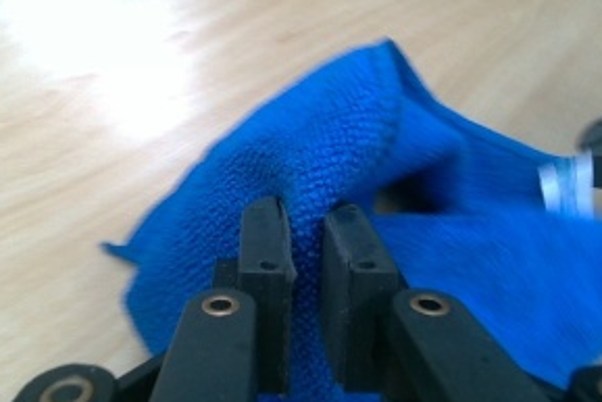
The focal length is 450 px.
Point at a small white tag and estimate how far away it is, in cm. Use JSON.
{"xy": [565, 173], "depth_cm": 18.0}
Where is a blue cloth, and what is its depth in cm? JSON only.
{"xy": [559, 278], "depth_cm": 17.0}
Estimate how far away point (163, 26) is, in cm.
30.8
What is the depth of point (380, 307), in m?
0.069
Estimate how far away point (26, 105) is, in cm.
25.0
